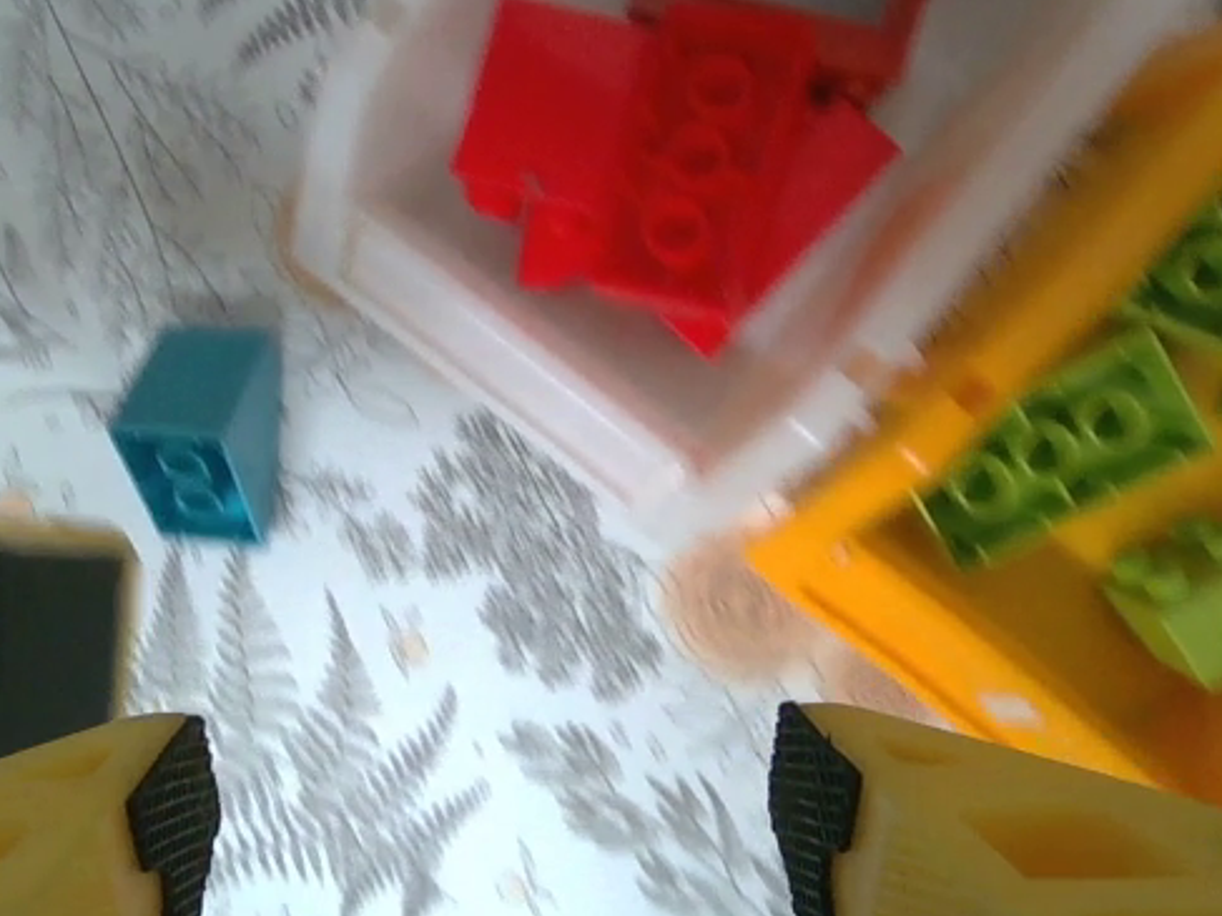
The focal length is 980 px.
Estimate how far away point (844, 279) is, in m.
0.219
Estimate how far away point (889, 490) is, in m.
0.187
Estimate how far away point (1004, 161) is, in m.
0.173
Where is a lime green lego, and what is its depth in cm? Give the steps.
Location: (1112, 420)
Edges: (926, 518), (1181, 383)
Size in the image = sqrt((1181 - 926)^2 + (518 - 383)^2) = 289 px
True size: about 6.3 cm
Depth = focal length * true size / size in the image = 980 * 6.3 / 289 = 21.4 cm
